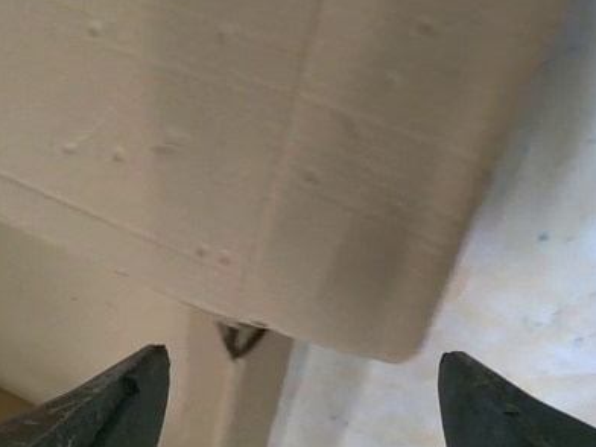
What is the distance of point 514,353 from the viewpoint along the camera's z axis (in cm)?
22.2

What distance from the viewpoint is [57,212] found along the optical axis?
20.3 cm

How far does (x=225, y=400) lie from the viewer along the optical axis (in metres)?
0.204

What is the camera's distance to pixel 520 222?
0.659 feet

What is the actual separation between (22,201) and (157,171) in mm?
59

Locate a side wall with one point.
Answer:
[213,446]

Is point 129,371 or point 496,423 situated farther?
point 129,371

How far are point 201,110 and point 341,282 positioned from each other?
62mm

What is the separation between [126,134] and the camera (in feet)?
0.603

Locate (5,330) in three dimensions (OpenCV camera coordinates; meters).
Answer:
(-0.171, 0.063, 0.345)

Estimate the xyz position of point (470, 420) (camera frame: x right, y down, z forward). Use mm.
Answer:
(34, 39, 114)

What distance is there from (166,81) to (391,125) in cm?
6.7

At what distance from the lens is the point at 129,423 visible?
11.3cm

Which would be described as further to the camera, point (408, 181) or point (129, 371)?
point (408, 181)

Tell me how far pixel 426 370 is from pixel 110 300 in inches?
6.23

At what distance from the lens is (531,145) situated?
19.0cm

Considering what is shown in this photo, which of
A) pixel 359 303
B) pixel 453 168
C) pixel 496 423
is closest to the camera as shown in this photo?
pixel 496 423

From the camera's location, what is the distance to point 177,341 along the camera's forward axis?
0.289 m
